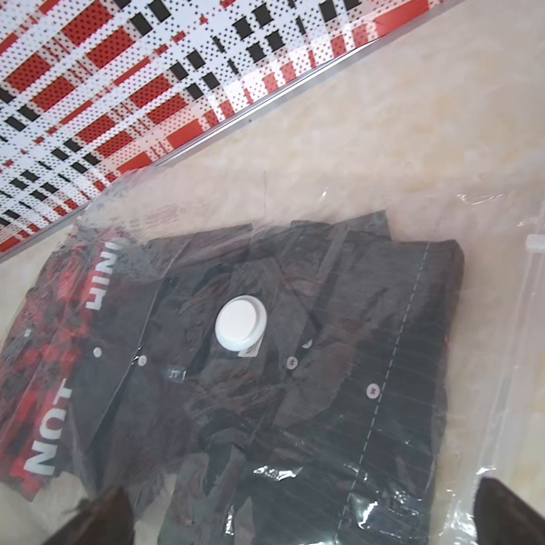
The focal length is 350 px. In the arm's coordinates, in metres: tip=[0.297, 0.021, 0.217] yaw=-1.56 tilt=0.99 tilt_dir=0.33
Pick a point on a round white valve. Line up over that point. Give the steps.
Round white valve: at (240, 322)
Spot straight below the gripper: (415, 503)
Offset right in the image ≈ -0.147 m
Offset up in the image ≈ 0.151 m
Image right, in the arm's axes = (cos(yaw), sin(yaw)) = (cos(-1.56), sin(-1.56)) = (0.011, -1.000)
Image up, in the arm's axes = (-sin(yaw), cos(yaw)) = (1.000, 0.011)
Move = offset right × image right + offset up × image up = -0.147 × (0.011, -1.000) + 0.151 × (1.000, 0.011) = (0.149, 0.149) m
Target = tip + move = (0.297, 0.021) + (0.149, 0.149) = (0.446, 0.170) m
Distance to move = √(0.149² + 0.149²) = 0.211 m
Lined up before moving (within 0.02 m)? 0.211 ≥ 0.02, so no
